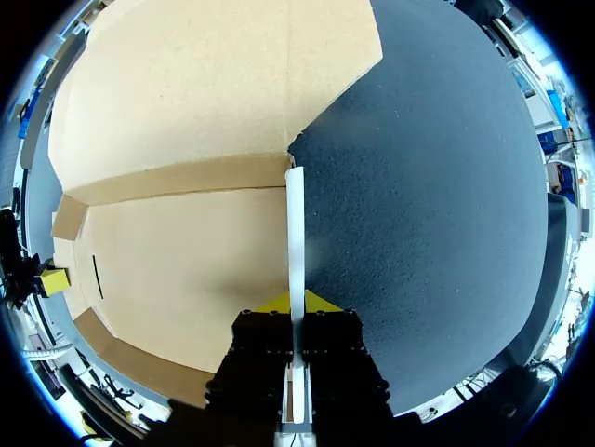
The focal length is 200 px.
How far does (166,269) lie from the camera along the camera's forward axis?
10.3cm

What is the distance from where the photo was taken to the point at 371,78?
0.334ft

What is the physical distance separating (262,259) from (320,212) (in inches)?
1.59

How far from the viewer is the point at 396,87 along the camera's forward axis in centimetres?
10.2

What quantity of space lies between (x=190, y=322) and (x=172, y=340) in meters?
0.031

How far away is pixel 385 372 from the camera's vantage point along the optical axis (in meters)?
0.114

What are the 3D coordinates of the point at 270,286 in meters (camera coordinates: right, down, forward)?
(-0.016, 0.035, 0.105)

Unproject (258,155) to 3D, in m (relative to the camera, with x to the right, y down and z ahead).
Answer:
(-0.023, -0.039, 0.105)

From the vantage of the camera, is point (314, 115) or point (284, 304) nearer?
point (284, 304)

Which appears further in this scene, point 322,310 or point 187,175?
point 187,175

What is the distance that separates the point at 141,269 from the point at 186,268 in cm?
4.3

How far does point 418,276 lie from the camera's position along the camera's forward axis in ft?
0.360

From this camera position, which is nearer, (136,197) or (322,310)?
(322,310)

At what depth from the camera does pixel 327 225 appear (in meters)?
0.107

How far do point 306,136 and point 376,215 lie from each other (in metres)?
0.060

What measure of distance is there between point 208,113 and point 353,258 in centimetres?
12.3

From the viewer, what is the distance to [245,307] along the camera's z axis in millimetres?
105

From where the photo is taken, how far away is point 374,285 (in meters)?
0.109

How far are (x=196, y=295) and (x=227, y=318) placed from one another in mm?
24

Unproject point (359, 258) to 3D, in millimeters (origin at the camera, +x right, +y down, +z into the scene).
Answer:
(34, 20, 108)

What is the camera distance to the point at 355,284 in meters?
0.109
